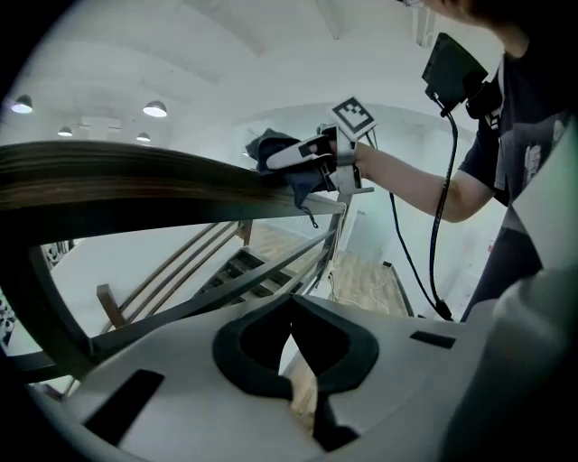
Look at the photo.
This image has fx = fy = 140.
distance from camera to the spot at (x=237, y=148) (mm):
2540
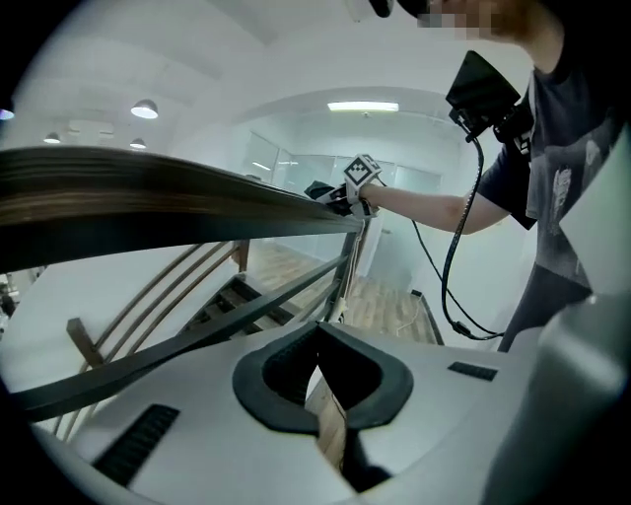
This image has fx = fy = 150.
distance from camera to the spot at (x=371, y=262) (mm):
2879
